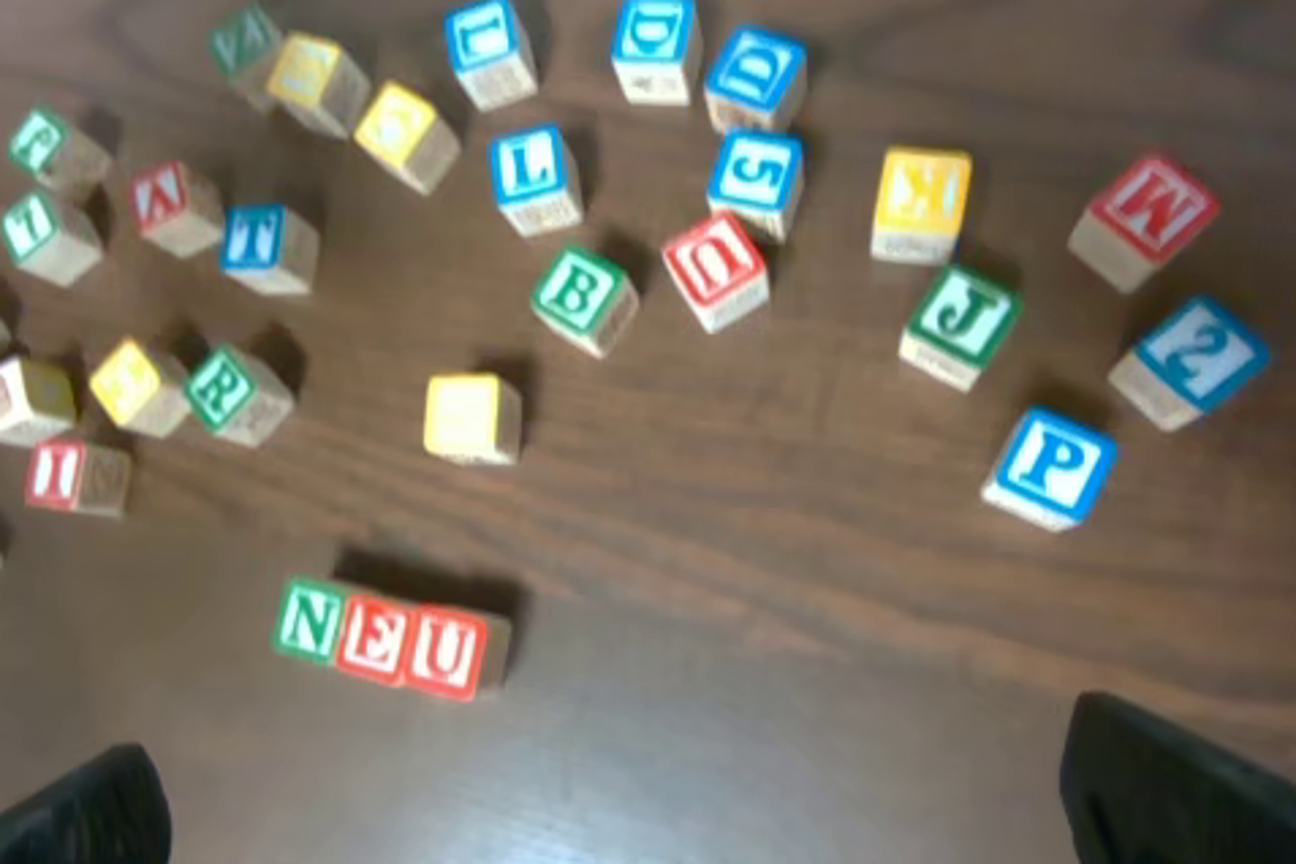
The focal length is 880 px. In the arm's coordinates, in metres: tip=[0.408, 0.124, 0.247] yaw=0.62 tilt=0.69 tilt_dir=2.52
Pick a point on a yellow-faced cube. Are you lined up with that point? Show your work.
Yellow-faced cube: at (471, 398)
Where the gripper would land if it went straight down: (758, 703)
Gap right in the image ≈ -0.106 m
Gap up in the image ≈ 0.118 m
Image right, in the arm's axes = (cos(yaw), sin(yaw)) = (cos(0.62), sin(0.62)) = (0.814, 0.581)
Image up, in the arm's axes = (-sin(yaw), cos(yaw)) = (-0.581, 0.814)
Move = gap right · image right + gap up · image up = -0.106 · (0.814, 0.581) + 0.118 · (-0.581, 0.814) = (-0.155, 0.034) m
New position = tip + move = (0.408, 0.124) + (-0.155, 0.034) = (0.253, 0.158) m
Length of the move = √((-0.155)² + 0.034²) = 0.159 m
Lined up (within 0.02 m)? 0.159 ≥ 0.02, so no
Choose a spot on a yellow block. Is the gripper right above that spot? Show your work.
Yellow block: at (925, 186)
Where the gripper would land if it went straight down: (758, 703)
Gap right in the image ≈ 0.069 m
Gap up in the image ≈ 0.185 m
Image right, in the arm's axes = (cos(yaw), sin(yaw)) = (cos(0.62), sin(0.62)) = (0.814, 0.581)
Image up, in the arm's axes = (-sin(yaw), cos(yaw)) = (-0.581, 0.814)
Move = gap right · image right + gap up · image up = 0.069 · (0.814, 0.581) + 0.185 · (-0.581, 0.814) = (-0.051, 0.191) m
New position = tip + move = (0.408, 0.124) + (-0.051, 0.191) = (0.357, 0.315) m
Length of the move = √((-0.051)² + 0.191²) = 0.198 m
Lined up (within 0.02 m)? 0.198 ≥ 0.02, so no
